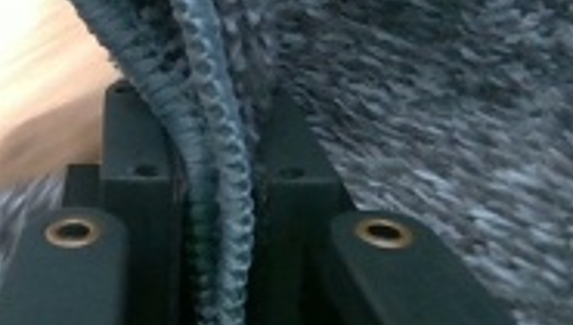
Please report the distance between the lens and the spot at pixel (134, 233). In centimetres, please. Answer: Depth: 8.7 cm.
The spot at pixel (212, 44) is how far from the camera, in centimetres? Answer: That's 9.2 cm.
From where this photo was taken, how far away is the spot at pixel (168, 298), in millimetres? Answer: I'd estimate 90 mm.
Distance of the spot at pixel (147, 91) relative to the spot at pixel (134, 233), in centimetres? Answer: Around 2.4 cm, point to point.
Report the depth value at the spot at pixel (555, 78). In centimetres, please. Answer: Looks like 18.3 cm.
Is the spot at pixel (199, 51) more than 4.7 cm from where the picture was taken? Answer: yep
